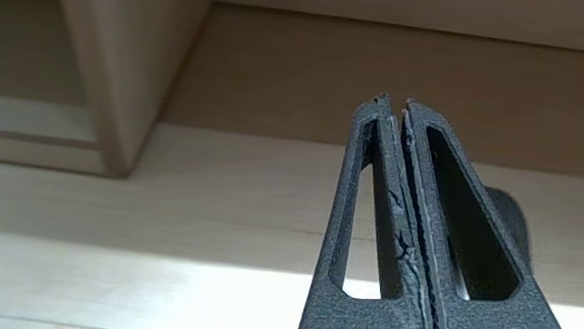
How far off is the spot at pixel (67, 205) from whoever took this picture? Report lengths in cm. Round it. 93 cm
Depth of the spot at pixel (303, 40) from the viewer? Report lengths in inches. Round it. 48 in
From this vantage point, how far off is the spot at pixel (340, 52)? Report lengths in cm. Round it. 120 cm
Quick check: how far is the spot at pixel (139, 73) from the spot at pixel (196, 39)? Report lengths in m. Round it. 0.31 m
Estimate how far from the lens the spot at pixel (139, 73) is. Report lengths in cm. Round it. 93 cm
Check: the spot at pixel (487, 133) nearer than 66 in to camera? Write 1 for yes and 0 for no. 1
